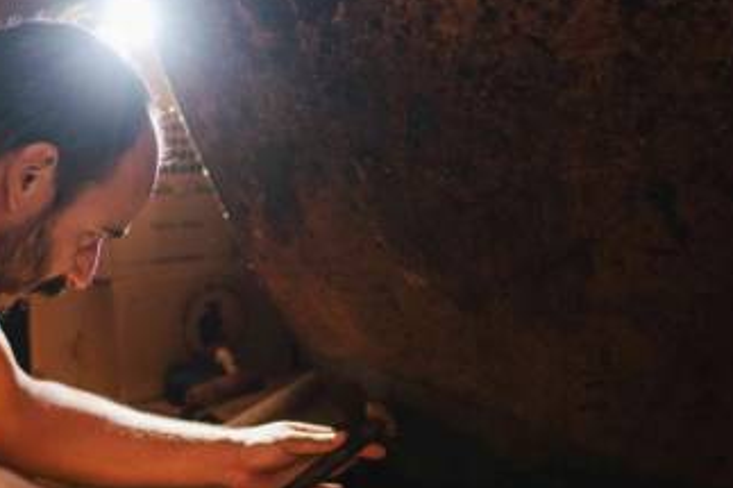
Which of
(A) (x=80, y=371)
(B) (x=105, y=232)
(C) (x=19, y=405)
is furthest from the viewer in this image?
(A) (x=80, y=371)

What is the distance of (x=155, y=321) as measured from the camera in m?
3.24

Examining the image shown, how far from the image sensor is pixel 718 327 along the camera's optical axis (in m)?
1.63

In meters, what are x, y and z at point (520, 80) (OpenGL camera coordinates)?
(0.17, 0.18, -1.58)

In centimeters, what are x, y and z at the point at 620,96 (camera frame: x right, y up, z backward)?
(28, 16, -155)

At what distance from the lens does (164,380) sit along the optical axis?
326 centimetres

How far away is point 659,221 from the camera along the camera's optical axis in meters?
1.59

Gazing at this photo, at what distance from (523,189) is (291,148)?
0.33m

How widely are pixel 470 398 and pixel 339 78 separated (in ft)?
1.49

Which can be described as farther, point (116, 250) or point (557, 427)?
point (116, 250)

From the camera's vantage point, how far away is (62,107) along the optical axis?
1485mm

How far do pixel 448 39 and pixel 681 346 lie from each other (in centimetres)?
46

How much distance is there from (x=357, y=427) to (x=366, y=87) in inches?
19.0

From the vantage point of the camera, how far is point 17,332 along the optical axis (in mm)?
3172

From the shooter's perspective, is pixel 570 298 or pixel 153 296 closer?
pixel 570 298

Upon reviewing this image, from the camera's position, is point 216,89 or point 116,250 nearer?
point 216,89

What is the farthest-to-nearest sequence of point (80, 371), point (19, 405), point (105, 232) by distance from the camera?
point (80, 371), point (19, 405), point (105, 232)

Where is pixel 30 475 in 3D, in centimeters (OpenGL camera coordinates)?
(-50, -34, -195)

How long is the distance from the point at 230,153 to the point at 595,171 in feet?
1.77

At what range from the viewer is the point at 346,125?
5.61 feet

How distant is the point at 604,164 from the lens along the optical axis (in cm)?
158

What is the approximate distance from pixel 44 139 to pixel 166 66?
1.57 feet

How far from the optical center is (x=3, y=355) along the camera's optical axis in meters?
1.87
